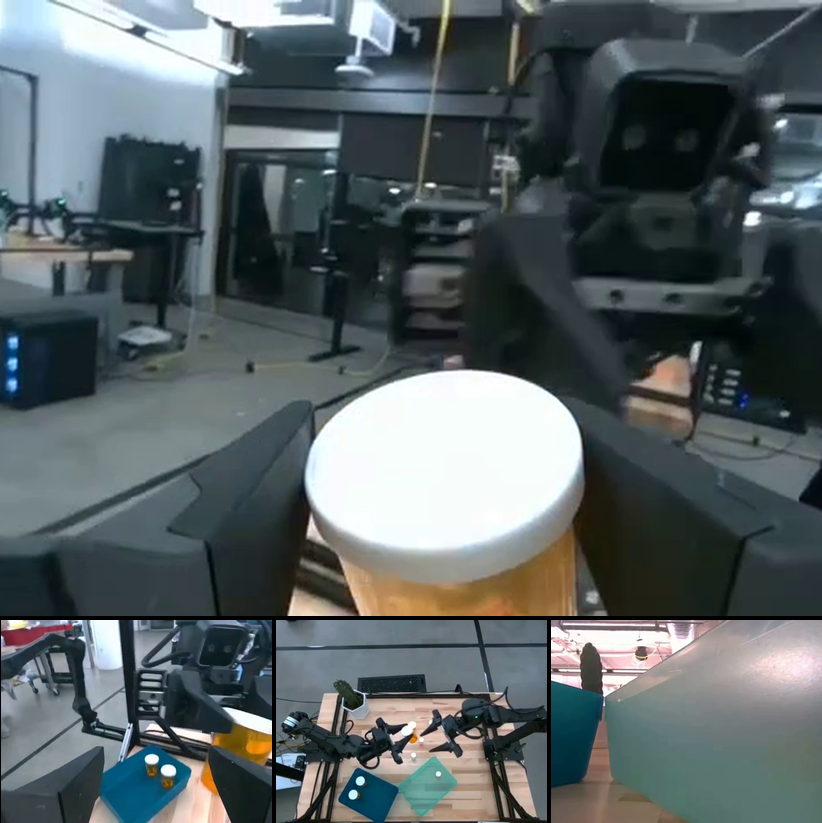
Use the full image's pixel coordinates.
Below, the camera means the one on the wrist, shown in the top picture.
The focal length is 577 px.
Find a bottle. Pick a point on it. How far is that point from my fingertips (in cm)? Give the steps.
Where the fingertips would meet: at (431, 426), depth ≈ 11.0 cm
Bottle: at (446, 497), depth ≈ 8.4 cm
Forward = object depth − fingertip depth = 8.4 − 11.0 = -2.6 cm
Right of the fingertips ≈ 0.0 cm
Down from the fingertips ≈ 0.6 cm
Straight-line distance = √(forward² + right² + down²) = √((-2.6)² + 0.0² + 0.6²) = 2.7 cm
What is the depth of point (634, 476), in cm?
7.6
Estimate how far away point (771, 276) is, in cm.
19.9
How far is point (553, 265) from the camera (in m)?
0.182
